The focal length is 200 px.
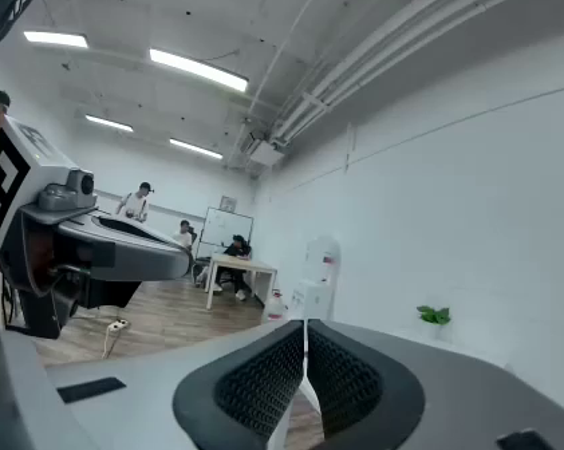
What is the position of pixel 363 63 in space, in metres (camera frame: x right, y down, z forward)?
(0.663, -1.399, 1.364)

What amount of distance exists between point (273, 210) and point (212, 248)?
80.40 inches

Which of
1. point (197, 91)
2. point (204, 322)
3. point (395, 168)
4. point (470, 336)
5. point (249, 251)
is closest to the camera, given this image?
point (470, 336)

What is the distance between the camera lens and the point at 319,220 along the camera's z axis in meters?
2.367

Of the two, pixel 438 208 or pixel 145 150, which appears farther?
pixel 145 150

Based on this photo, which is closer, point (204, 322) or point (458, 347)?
point (458, 347)

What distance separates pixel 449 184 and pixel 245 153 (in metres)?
3.971

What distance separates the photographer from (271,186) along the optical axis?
4.748 m

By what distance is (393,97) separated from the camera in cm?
158.7

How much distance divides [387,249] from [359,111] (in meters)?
1.702

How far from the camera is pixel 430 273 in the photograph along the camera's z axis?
98.2cm

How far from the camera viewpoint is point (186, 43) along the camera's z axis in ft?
7.590

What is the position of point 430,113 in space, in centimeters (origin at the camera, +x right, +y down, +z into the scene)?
(110.3, -85.5, 116.1)

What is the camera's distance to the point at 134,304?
2.328m

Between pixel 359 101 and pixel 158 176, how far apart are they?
5406mm

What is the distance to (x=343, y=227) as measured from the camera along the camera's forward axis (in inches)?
75.10

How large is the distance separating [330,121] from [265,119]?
1444mm

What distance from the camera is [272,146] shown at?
3.661 metres

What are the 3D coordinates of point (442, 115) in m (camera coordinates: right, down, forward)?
(1.124, -0.786, 1.061)

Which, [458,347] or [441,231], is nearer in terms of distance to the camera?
[458,347]

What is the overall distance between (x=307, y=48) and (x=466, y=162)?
7.884 ft

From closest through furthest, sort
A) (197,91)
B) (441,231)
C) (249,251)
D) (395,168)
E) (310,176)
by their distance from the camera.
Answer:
(441,231) → (395,168) → (310,176) → (197,91) → (249,251)

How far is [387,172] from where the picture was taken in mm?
1502
